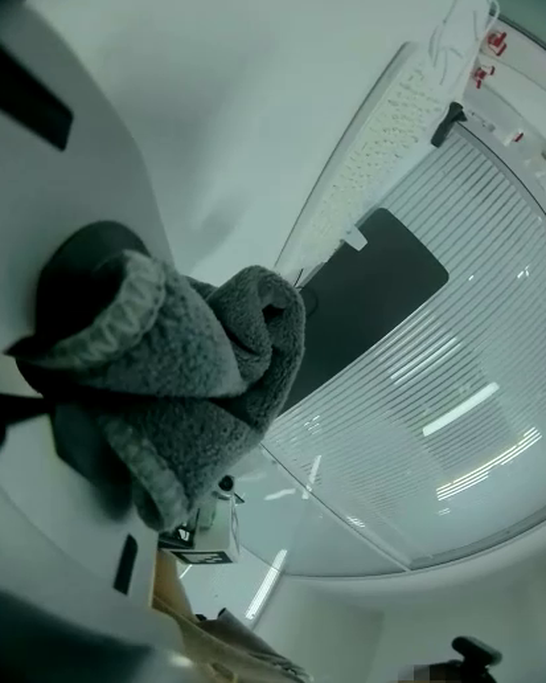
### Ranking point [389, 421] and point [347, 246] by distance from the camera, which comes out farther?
point [389, 421]

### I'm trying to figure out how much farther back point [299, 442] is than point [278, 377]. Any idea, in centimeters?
62.2 cm

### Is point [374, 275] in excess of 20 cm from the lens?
yes

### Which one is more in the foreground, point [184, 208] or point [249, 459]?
point [184, 208]

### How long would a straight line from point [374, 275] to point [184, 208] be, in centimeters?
43.7 cm

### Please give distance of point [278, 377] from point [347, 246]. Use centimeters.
47.0 cm

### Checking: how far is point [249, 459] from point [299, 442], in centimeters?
31.1 cm

